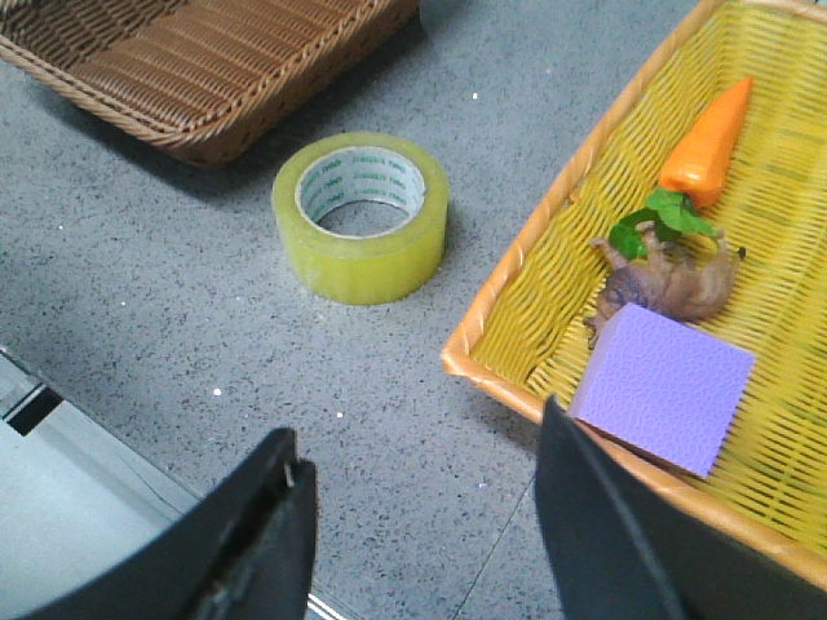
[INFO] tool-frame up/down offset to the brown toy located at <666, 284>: Down by 5.1 cm.
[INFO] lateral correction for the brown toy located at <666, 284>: Right.
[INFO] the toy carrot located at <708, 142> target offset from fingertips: Right by 19.5 cm / up by 1.6 cm / forward by 34.1 cm.
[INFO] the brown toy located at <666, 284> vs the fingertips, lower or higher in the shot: Higher.
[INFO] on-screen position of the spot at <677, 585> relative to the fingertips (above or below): Below.
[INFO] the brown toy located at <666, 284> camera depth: 36.4 cm.
